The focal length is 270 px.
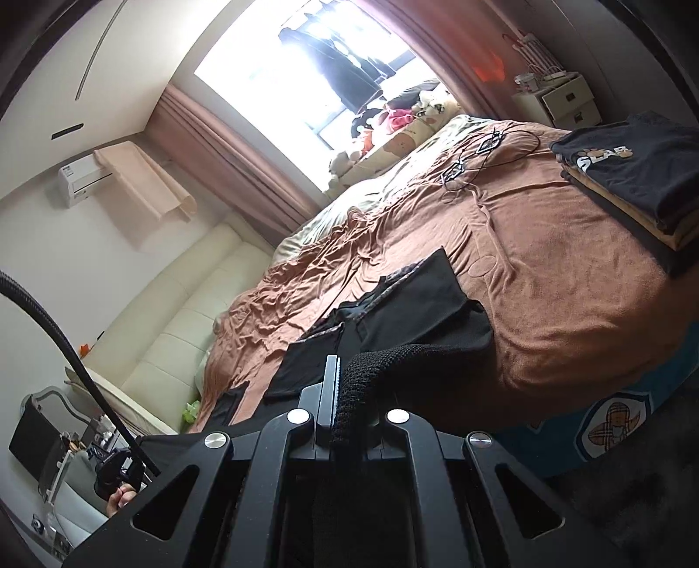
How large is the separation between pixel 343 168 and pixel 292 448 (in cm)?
196.5

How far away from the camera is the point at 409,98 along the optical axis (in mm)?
1592

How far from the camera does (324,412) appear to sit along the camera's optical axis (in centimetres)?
8.7

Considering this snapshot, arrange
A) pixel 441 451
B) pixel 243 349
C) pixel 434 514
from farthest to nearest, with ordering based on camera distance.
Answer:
pixel 243 349 > pixel 441 451 > pixel 434 514

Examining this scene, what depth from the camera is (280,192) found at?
186.1cm

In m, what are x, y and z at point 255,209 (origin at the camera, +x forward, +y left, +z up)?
(1.926, 0.685, 0.648)

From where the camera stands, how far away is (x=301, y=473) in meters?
0.069

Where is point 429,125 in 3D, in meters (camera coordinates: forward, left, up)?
(1.508, -0.522, 1.108)

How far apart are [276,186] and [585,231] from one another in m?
1.924

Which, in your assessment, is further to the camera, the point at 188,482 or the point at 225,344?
the point at 225,344

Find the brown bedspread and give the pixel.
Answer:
[545, 271]

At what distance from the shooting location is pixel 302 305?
3.410 feet

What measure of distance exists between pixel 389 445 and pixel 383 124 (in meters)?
2.035

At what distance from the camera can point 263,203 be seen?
1.903m

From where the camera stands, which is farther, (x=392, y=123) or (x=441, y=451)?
(x=392, y=123)

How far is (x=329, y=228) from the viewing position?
137.7 centimetres

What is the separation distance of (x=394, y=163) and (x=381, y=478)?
1.889 metres

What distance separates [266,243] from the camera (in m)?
2.107
